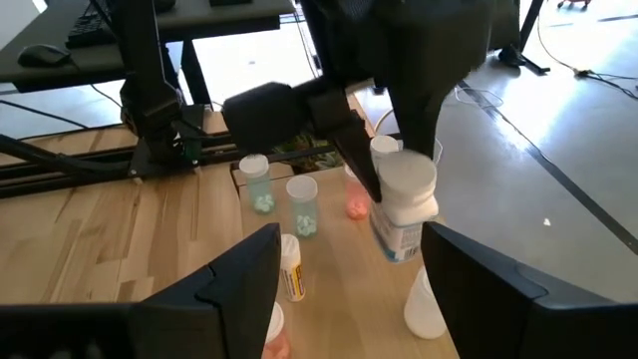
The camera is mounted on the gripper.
Distance from the claw tips to the cap @ (253, 164) is estimated at 0.209 meters.
The white bottle @ (409, 207) has a depth from the camera of 0.213 meters.
For alignment with the white bottle @ (409, 207), the direction of travel is right.
